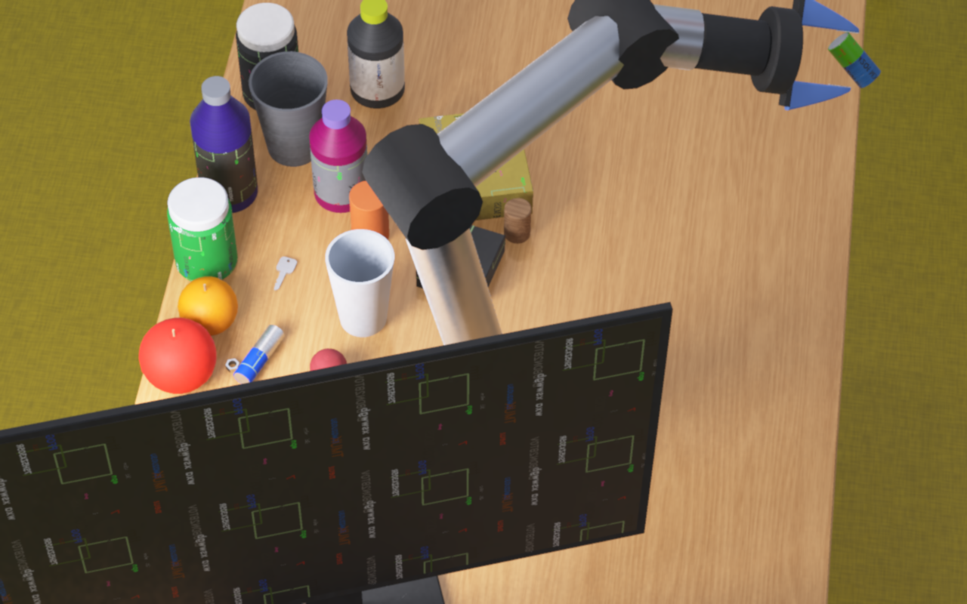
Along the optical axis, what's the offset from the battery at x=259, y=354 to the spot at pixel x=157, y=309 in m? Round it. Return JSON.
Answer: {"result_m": 1.0}
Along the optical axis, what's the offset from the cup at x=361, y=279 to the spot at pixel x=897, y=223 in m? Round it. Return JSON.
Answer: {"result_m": 1.1}
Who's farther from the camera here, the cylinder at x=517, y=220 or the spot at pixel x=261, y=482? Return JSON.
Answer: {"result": "cylinder at x=517, y=220"}
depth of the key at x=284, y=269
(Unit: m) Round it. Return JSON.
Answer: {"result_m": 2.6}
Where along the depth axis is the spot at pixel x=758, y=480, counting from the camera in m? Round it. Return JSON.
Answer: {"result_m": 2.4}
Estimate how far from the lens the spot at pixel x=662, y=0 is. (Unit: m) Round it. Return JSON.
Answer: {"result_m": 2.8}
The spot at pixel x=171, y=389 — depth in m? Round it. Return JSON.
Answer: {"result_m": 2.4}
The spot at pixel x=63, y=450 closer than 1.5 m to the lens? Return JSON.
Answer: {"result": false}
